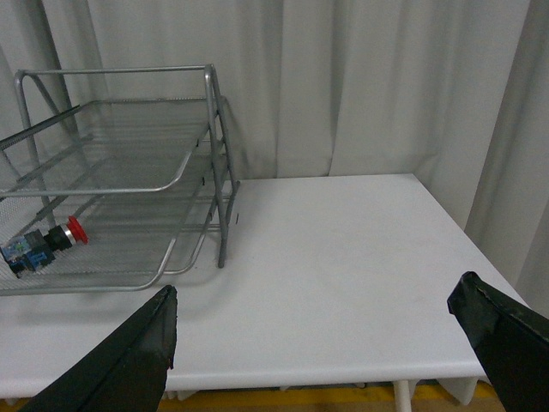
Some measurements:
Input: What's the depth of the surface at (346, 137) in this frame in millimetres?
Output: 700
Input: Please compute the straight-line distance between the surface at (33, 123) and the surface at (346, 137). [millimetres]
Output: 609
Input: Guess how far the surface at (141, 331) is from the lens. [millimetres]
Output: 78
